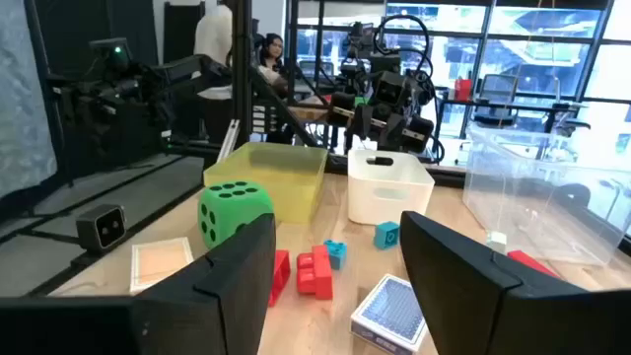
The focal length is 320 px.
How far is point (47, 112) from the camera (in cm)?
235.3
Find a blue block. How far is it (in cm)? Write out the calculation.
Position in the image: (386, 231)
Edges: (386, 222), (386, 248)
Size in the image = 248 − 222 = 26 px
Real size ≈ 3.7 cm
Depth = focal length × real size ÷ size in the image = 320 × 3.7 ÷ 26 = 45.5 cm
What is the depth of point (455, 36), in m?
4.148
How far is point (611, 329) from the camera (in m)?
0.039
